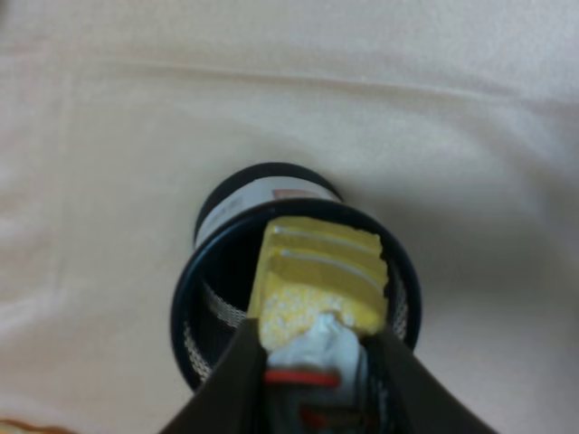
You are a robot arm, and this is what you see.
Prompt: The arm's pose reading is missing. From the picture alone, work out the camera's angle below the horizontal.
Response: 73 degrees

